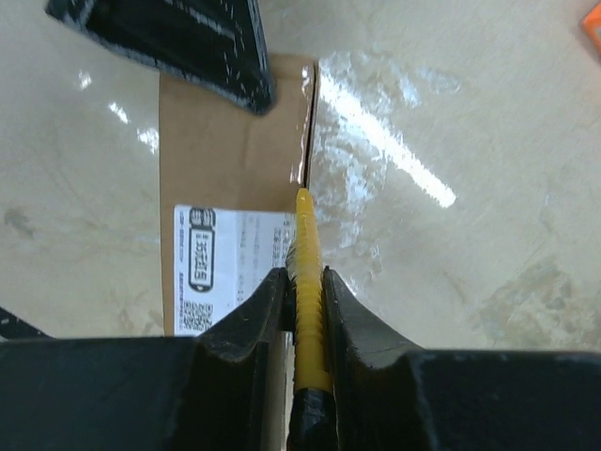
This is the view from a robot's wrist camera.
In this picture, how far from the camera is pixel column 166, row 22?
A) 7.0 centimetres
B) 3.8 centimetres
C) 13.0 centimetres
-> C) 13.0 centimetres
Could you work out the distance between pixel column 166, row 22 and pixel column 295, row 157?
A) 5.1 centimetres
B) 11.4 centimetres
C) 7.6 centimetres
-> C) 7.6 centimetres
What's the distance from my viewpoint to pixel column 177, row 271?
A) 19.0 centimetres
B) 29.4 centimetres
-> A) 19.0 centimetres
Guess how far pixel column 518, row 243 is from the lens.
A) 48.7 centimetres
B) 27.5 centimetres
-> B) 27.5 centimetres
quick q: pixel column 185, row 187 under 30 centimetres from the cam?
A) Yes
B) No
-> A) Yes
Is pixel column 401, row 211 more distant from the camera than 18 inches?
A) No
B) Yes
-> A) No
